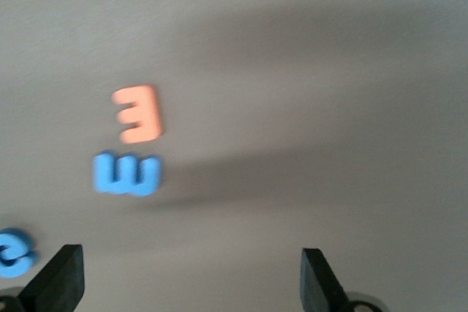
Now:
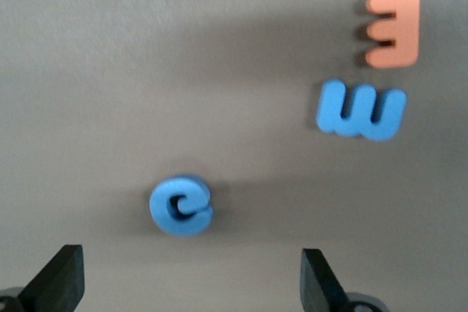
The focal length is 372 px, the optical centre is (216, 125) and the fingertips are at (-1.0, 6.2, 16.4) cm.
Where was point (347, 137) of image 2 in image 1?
[118, 194]
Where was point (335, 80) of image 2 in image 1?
[104, 153]
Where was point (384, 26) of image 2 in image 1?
[131, 112]
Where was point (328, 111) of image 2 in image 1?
[101, 177]
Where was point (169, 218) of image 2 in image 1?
out of view
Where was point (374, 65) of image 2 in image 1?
[128, 142]
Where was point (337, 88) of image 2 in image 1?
[106, 159]
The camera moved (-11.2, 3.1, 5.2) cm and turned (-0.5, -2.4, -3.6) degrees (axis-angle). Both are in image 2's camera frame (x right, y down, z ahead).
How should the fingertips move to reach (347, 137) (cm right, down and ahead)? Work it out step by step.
Match in image 1: (118, 194)
Lens distortion: small
Without the rotation = (118, 194) rotated by (0.5, 2.4, 3.6) degrees = (131, 184)
Parallax in x = 131 - 347 = -216 px
Pixels from centre = 131 - 216 = -85 px
Depth = (focal length · move right - pixels from centre · move ahead) / parallax = (372 · (-11.2) - (-85) · 5.2) / (-216) = (-4166.4 - (-442)) / (-216) = -3724.4 / (-216) = 17.2 cm
Right of the camera = (x - centre x) · depth / focal length = (347 - 216) · 17.2 / 372 = 6.1 cm
Down from the camera = (y - centre y) · depth / focal length = (137 - 125) · 17.2 / 372 = 0.6 cm
Offset = (right, down, depth) - fingertips = (6.1, 0.6, 17.2) - (-1.0, 6.2, 16.4) = (7.1, -5.6, 0.8) cm
If I closed now, would that point be between the fingertips? no
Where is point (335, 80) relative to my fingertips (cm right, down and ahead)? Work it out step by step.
Match in image 1: (104, 153)
Lens distortion: small
Without the rotation = (104, 153) rotated by (0.5, 2.4, 3.6) degrees = (119, 143)
Parallax in x = 119 - 335 = -216 px
Pixels from centre = 119 - 216 = -97 px
Depth = (focal length · move right - pixels from centre · move ahead) / parallax = (372 · (-11.2) - (-97) · 5.2) / (-216) = (-4166.4 - (-504.4)) / (-216) = -3662 / (-216) = 17.0 cm
Right of the camera = (x - centre x) · depth / focal length = (335 - 216) · 17.0 / 372 = 5.4 cm
Down from the camera = (y - centre y) · depth / focal length = (80 - 125) · 17.0 / 372 = -2.1 cm
Offset = (right, down, depth) - fingertips = (5.4, -2.1, 17.0) - (-1.0, 6.2, 16.4) = (6.4, -8.3, 0.6) cm
If I closed now, would that point be between the fingertips? no
